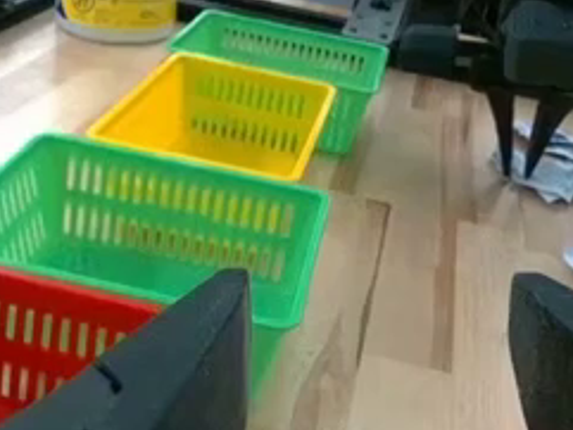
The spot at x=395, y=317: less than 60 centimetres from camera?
Yes.
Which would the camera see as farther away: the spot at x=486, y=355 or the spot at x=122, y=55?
The spot at x=122, y=55.
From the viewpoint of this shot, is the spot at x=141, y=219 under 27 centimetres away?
No.
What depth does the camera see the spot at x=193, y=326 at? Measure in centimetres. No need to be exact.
9 centimetres.
